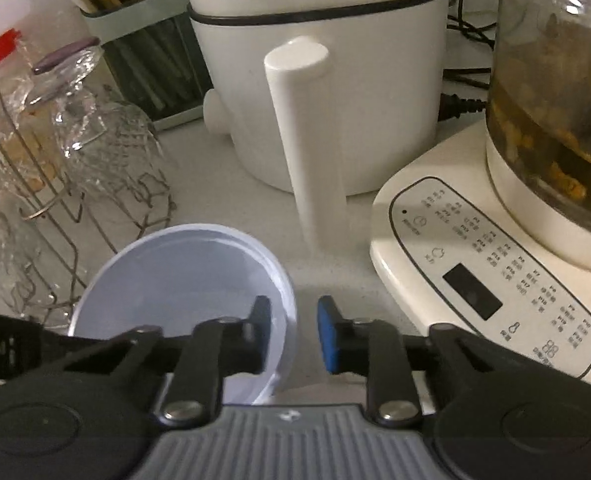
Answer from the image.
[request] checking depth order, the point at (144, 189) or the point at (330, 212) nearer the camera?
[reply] the point at (330, 212)
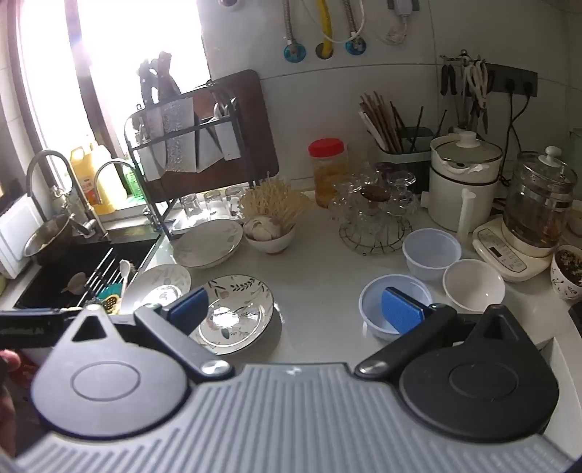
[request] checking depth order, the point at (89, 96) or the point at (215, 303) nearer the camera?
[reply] the point at (215, 303)
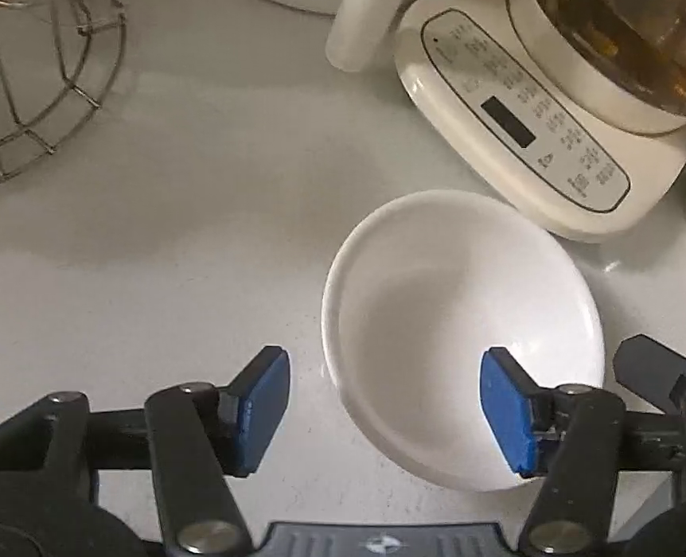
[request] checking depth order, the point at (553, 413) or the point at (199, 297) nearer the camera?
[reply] the point at (553, 413)
